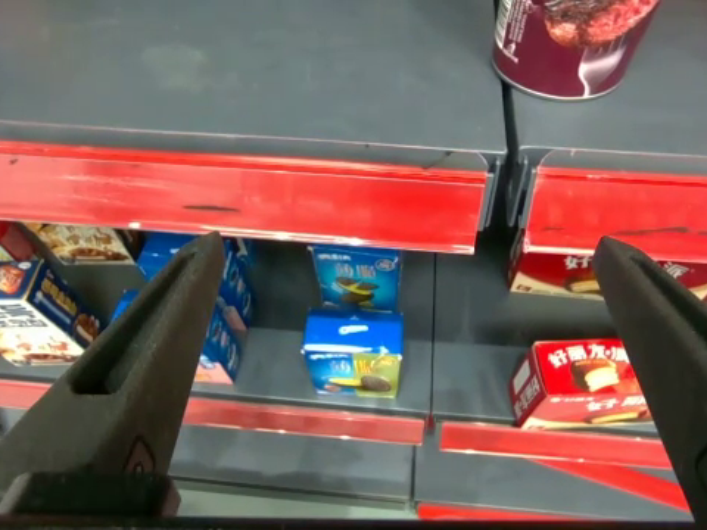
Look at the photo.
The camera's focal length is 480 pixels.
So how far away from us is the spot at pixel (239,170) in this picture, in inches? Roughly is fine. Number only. 9
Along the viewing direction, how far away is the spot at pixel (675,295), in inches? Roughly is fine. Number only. 4
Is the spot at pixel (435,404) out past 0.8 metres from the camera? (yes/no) no
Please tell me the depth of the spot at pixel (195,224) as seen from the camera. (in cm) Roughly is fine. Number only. 24
